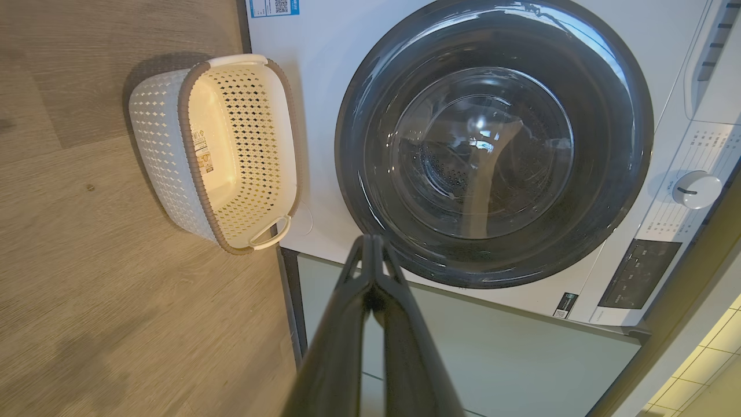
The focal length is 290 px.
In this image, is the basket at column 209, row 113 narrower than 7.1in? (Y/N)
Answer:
N
